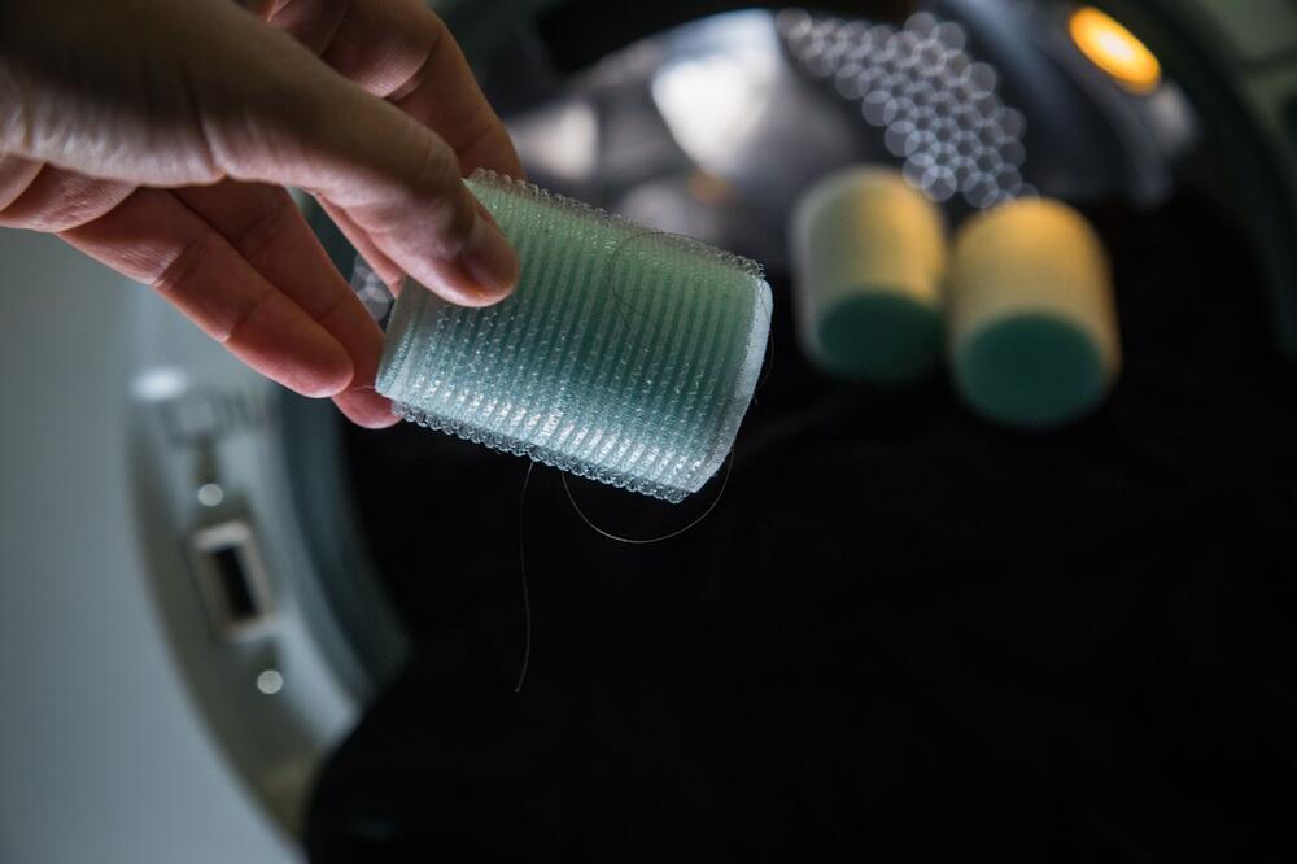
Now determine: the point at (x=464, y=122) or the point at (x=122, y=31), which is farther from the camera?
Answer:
point at (x=464, y=122)
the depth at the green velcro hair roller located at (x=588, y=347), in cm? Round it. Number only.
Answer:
32
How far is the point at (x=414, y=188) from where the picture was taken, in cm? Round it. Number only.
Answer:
29
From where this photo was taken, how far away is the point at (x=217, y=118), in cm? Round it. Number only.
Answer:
28
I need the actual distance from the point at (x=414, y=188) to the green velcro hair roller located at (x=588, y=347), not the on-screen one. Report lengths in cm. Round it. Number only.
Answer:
4
